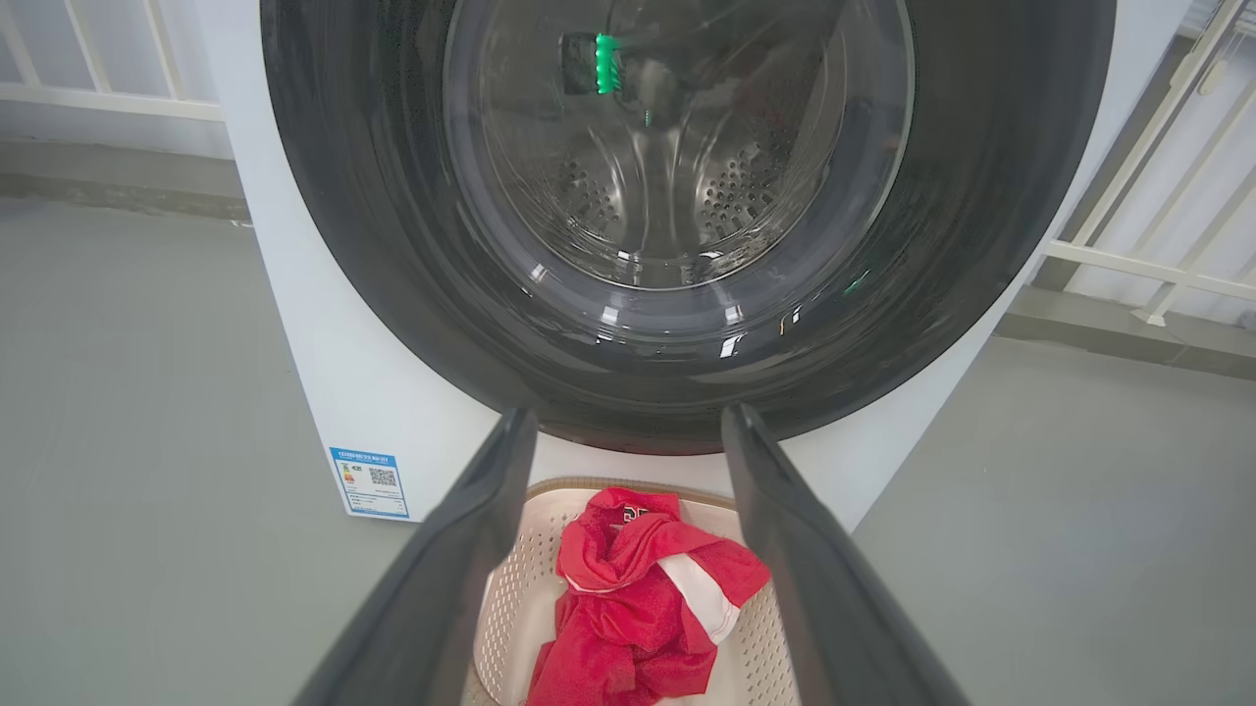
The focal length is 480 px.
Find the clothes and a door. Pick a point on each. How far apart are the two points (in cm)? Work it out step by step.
Clothes: at (628, 598), depth ≈ 42.4 cm
Door: at (392, 245), depth ≈ 33.3 cm
Difference across the image ≈ 34.1 cm
Depth difference = 42.4 − 33.3 = 9.1 cm
Total distance = √(difference across the image² + depth difference²) = √(34.1² + 9.1²) = 35.3 cm
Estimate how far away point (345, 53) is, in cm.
27.2
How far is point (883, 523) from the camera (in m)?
0.670
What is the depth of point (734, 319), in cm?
40.2
